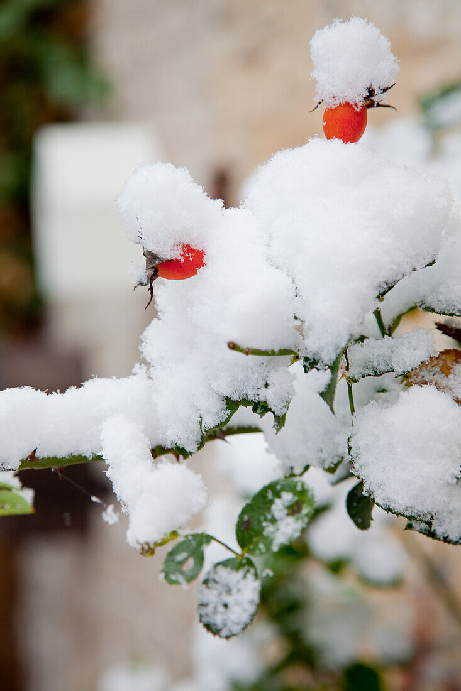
longest dimension the snow clump at pixel x=149, y=484
(Unit: centimeters) No need to be exact. I'd say 4 centimeters.
Tell me the distance between the camera and the snow clump at pixel x=149, y=484. (Unit: centimeters) No need to be exact. Maybe 23 centimeters.
Before I do anything, I need to know how wide the snow cap on berry at pixel x=166, y=210 is. (Unit: centimeters) No need to be exact. I'd estimate 3 centimeters.
What's the grasp width for the snow clump at pixel x=149, y=484 in centimeters? No need to be exact. I'd estimate 2 centimeters.
distance from the snow mound on stem at pixel x=351, y=61 to the snow cap on berry at pixel x=166, y=210 in centimeters? No need to be exact. Roughly 7 centimeters in a straight line.
Which of the snow cap on berry at pixel x=166, y=210 or the green stem at pixel x=155, y=451 is the shorter distance from the camera? The snow cap on berry, by the look of it.
